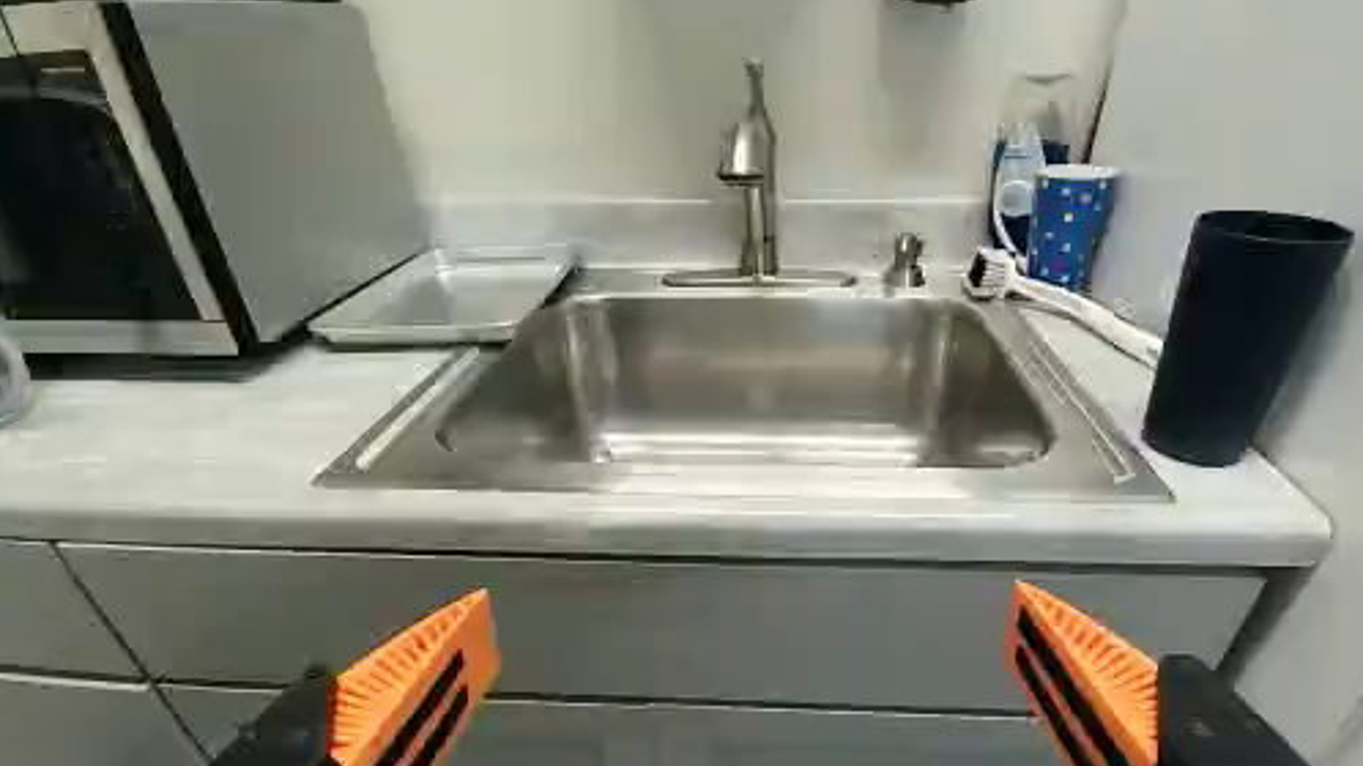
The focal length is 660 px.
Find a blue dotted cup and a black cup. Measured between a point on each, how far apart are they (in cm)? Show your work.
Blue dotted cup: pixel (1068, 228), depth ≈ 76.4 cm
Black cup: pixel (1243, 335), depth ≈ 43.8 cm
Offset across the image ≈ 18.9 cm
Depth offset = 76.4 - 43.8 = 32.6 cm
Straight-line distance = sqrt(offset across the image^2 + depth offset^2) = sqrt(18.9^2 + 32.6^2) = 37.7 cm
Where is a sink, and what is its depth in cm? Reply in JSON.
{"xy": [751, 381], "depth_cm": 90.1}
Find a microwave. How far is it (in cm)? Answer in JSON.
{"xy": [255, 160], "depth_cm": 63.4}
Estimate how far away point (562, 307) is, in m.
0.846
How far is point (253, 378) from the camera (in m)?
0.653
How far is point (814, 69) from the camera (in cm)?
85.1
